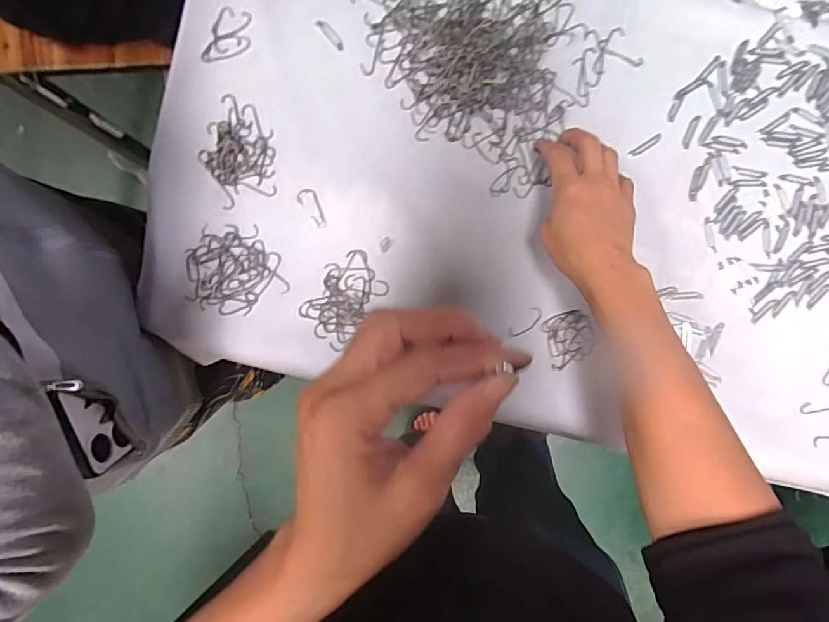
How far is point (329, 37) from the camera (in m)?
0.43
